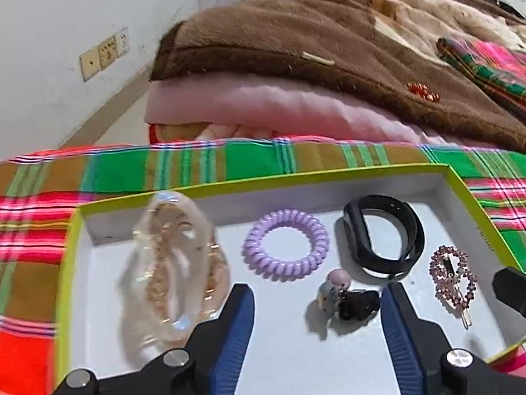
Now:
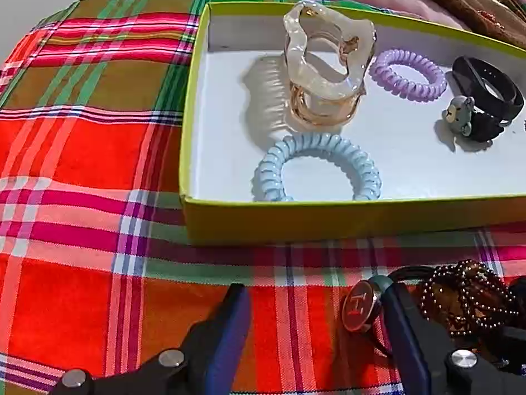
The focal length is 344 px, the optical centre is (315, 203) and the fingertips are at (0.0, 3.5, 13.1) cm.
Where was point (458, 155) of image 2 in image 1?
[328, 344]
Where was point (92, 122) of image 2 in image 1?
[10, 334]
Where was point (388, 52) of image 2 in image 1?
[266, 217]
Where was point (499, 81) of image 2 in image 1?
[402, 214]
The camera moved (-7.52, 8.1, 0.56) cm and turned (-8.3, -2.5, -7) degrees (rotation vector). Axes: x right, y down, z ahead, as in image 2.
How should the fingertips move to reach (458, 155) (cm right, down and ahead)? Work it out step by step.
In image 1: (328, 344)
Lens distortion: too large to triangulate
Estimated depth ≈ 18.9 cm
Right of the camera ≈ 8.4 cm
Down from the camera ≈ -2.8 cm
From the fingertips = (right, down, depth) − fingertips = (8.4, -2.8, 18.9) − (0.0, 3.5, 13.1) = (8.4, -6.3, 5.8) cm
Is that point where the fingertips would close? no
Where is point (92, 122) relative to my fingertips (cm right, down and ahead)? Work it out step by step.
In image 1: (10, 334)
Lens distortion: too large to triangulate
Estimated depth ≈ 15.1 cm
Right of the camera ≈ -11.9 cm
Down from the camera ≈ -4.3 cm
From the fingertips = (right, down, depth) − fingertips = (-11.9, -4.3, 15.1) − (0.0, 3.5, 13.1) = (-11.9, -7.8, 2.0) cm
Is that point where the fingertips would close? no
